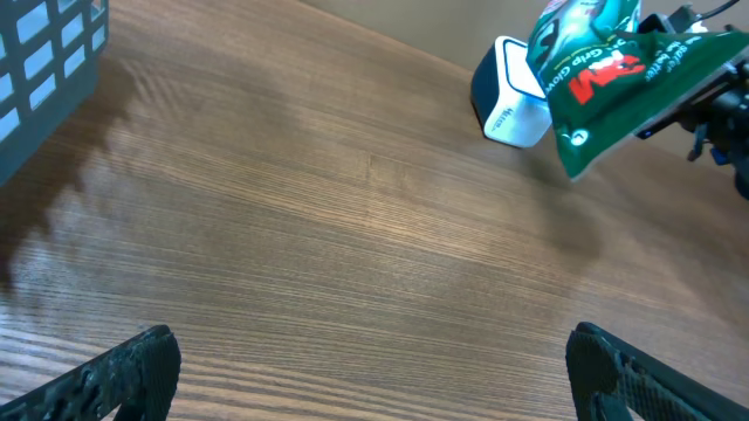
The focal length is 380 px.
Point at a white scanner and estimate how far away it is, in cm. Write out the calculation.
Position in the image: (510, 105)
Opposite edges: (490, 49), (525, 146)
Apparent span = sqrt((525 - 490)^2 + (146 - 49)^2) = 103 px
Real span ≈ 13.5 cm
Distance = focal length * real span / apparent span = 380 * 13.5 / 103 = 49.8 cm
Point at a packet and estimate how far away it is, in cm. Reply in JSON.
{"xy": [609, 76], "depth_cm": 33.0}
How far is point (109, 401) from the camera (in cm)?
7.0
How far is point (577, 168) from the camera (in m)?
0.351
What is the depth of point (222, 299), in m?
0.242
